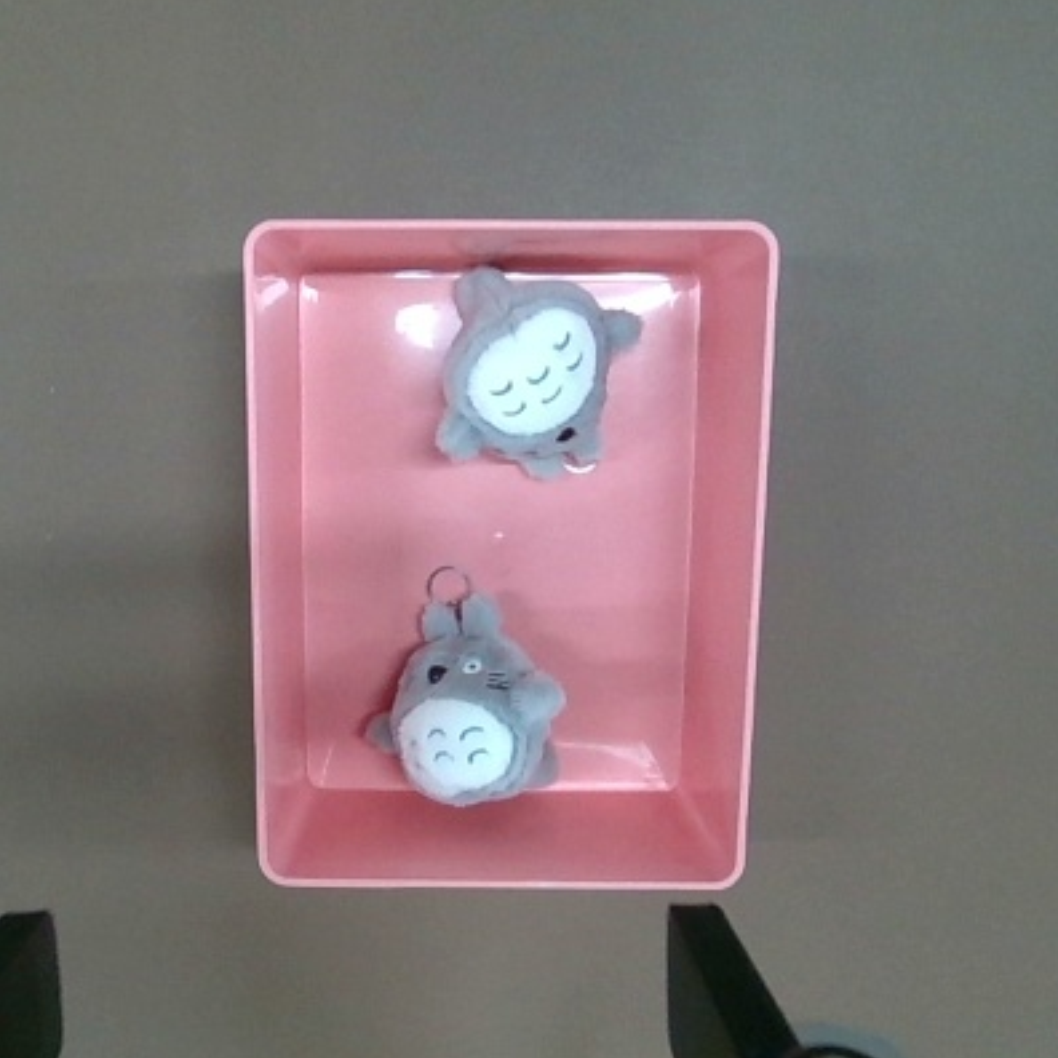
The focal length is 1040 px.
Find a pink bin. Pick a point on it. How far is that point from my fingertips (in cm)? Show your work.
Where the fingertips would meet: at (362, 925), depth ≈ 16.4 cm
Pink bin: at (271, 570), depth ≈ 51.8 cm
Ahead = object depth - fingertip depth = 51.8 - 16.4 = 35.4 cm
Right of the fingertips ≈ -6.9 cm
Down from the fingertips ≈ -4.9 cm
Distance = √(ahead² + right² + down²) = √(35.4² + (-6.9)² + (-4.9)²) = 36.4 cm
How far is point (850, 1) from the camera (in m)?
0.534
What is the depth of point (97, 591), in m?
0.595
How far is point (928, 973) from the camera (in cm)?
62.4
